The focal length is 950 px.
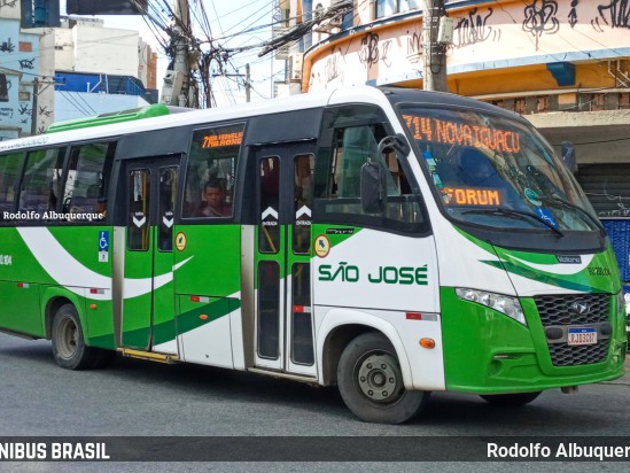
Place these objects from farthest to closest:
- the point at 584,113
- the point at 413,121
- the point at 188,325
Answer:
1. the point at 584,113
2. the point at 188,325
3. the point at 413,121

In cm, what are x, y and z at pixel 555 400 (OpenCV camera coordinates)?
(249, 169, 986)

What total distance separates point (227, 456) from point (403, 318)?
1.86 meters

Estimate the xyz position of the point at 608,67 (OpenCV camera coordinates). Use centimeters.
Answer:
(505, -291, 1644)

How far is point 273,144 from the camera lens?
30.5ft

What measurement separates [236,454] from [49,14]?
16.5m

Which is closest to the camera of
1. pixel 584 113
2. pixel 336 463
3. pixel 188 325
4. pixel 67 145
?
pixel 336 463

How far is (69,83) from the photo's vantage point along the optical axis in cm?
7657

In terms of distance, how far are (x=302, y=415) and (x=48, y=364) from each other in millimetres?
5109

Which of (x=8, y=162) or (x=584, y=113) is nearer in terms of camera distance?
(x=8, y=162)

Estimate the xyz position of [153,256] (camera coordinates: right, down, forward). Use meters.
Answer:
(-1.82, 0.23, 10.68)

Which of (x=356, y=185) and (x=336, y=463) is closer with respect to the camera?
(x=336, y=463)

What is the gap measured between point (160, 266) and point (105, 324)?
4.49 ft

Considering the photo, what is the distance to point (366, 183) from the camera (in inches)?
313

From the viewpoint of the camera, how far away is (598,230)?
849 centimetres

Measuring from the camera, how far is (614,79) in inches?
649

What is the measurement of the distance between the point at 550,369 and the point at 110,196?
234 inches

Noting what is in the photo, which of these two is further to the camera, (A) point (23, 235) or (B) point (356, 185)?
(A) point (23, 235)

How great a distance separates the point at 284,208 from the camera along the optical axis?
9091mm

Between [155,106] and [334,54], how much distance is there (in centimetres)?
1002

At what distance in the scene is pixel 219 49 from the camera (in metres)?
23.0

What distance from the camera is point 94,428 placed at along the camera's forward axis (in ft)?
26.8

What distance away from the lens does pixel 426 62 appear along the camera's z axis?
43.8 feet
